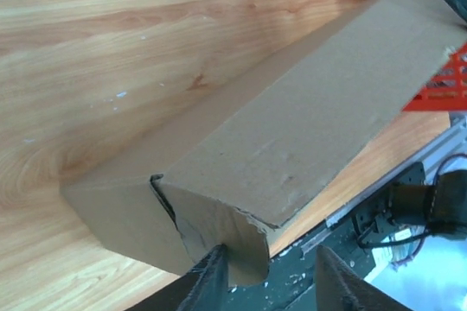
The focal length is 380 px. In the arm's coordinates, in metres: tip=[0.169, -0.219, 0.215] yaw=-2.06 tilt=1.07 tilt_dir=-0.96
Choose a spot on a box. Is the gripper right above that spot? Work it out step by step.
Box: pixel (213, 182)
Going straight down, the gripper lands at: (109, 226)
Gap right in the image ≈ -0.019 m (measured parallel to the ground, though from here the point appears right of the landing spot)
Gap up in the image ≈ 0.026 m
Image right, in the arm's axes = (cos(yaw), sin(yaw)) = (cos(-2.06), sin(-2.06)) = (-0.470, -0.883)
Image up, in the arm's axes = (-sin(yaw), cos(yaw)) = (0.883, -0.470)
Move = gap right × image right + gap up × image up = -0.019 × (-0.470, -0.883) + 0.026 × (0.883, -0.470) = (0.032, 0.005) m
New position = tip + move = (0.169, -0.219) + (0.032, 0.005) = (0.201, -0.214) m
Length of the move = √(0.032² + 0.005²) = 0.032 m
Lined up (within 0.02 m)? 0.032 ≥ 0.02, so no
